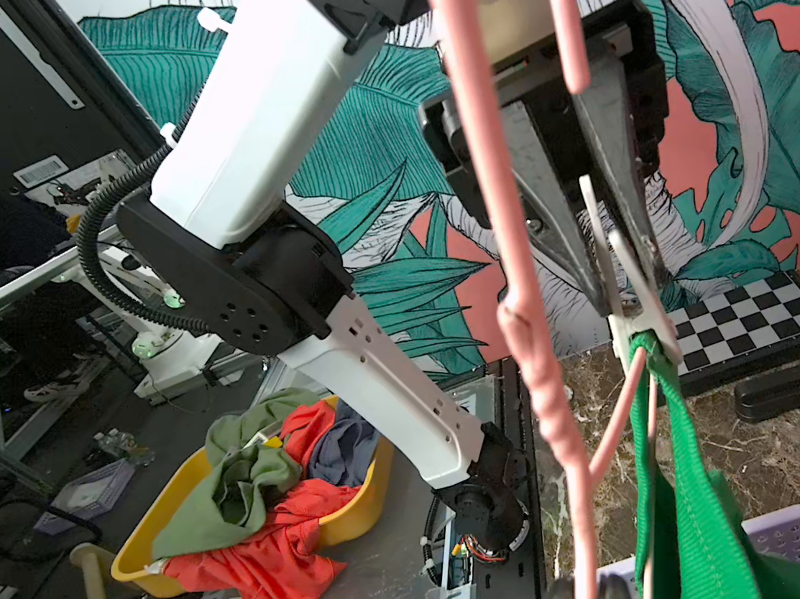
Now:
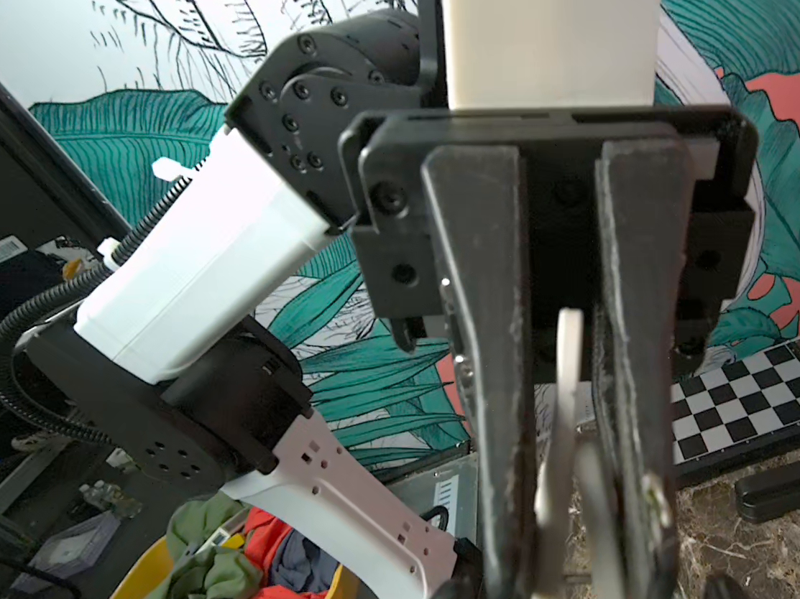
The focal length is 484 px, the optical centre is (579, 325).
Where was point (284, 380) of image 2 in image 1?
[330, 263]
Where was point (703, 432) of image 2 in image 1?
[705, 348]
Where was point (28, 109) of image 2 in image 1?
[76, 22]
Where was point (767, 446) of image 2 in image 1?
[764, 357]
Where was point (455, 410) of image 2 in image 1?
[472, 334]
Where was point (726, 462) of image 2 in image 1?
[726, 373]
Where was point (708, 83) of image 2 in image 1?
[718, 11]
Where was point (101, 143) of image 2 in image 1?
[145, 59]
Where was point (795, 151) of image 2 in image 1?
[799, 82]
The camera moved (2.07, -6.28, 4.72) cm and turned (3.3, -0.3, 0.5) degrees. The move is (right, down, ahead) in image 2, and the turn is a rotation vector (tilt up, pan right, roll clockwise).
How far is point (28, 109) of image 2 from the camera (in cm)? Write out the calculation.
In image 1: (76, 22)
Lens distortion: small, but non-square pixels can throw off triangulation
Estimated depth ≈ 48.8 cm
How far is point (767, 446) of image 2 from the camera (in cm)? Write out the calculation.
In image 1: (764, 357)
Lens distortion: small, but non-square pixels can throw off triangulation
Estimated depth ≈ 58.2 cm
